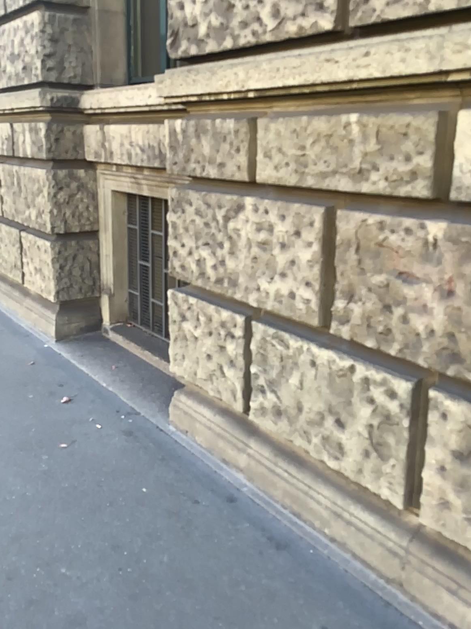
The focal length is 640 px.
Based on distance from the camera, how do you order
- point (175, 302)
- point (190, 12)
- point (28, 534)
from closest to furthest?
point (28, 534)
point (190, 12)
point (175, 302)

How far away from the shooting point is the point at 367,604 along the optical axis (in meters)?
2.16

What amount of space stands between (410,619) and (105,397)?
7.12 ft

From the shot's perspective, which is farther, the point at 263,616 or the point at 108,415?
the point at 108,415

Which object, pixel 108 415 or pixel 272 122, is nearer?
pixel 272 122

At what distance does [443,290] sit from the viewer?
6.19 ft

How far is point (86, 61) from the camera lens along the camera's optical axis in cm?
436

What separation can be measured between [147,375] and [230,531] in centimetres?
164

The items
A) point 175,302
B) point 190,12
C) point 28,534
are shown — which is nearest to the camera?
point 28,534

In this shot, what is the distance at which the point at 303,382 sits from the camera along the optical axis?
2.47m

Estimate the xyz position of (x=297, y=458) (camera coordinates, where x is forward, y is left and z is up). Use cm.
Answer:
(264, -25, -58)

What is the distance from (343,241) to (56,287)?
2.98 m

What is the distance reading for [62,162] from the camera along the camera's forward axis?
4.45 metres

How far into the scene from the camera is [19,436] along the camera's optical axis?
3284 millimetres

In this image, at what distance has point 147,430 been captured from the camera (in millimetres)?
3359

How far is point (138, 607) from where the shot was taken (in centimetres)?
214

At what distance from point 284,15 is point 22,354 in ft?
10.1

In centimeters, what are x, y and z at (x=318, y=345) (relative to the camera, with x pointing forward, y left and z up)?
(238, -31, -11)

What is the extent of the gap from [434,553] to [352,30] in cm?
167

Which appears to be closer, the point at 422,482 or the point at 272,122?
the point at 422,482

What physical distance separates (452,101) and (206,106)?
1.30 metres

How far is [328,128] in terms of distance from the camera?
7.17 ft

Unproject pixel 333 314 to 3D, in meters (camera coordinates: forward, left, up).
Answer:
(2.30, -0.35, 0.00)
